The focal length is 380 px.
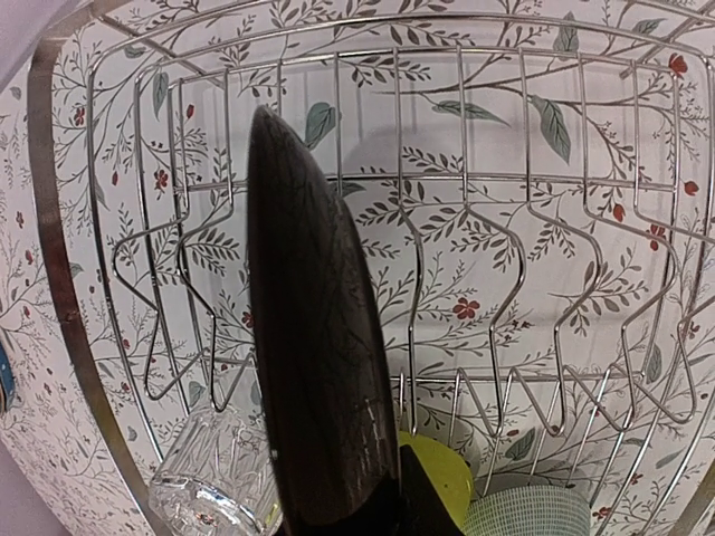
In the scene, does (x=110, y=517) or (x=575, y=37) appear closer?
(x=575, y=37)

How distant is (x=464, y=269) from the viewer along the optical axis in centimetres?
20.8

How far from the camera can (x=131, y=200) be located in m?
0.239

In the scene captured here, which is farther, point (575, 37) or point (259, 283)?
point (575, 37)

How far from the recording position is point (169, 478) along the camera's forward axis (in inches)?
5.65

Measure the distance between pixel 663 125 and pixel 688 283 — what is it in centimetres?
10.1

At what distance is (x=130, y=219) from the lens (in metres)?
0.243

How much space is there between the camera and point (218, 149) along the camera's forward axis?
216 millimetres

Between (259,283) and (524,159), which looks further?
(524,159)

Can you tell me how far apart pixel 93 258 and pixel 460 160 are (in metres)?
0.287

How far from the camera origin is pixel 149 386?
0.288m

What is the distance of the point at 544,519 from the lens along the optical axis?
0.186 metres

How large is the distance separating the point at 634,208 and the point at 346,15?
196 millimetres

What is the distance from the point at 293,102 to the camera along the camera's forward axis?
20.0 cm

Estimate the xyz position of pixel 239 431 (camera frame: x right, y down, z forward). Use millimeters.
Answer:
(-57, 79, 165)

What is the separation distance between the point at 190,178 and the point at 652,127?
284mm

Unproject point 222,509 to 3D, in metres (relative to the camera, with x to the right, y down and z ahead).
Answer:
(-0.063, 0.112, 0.143)
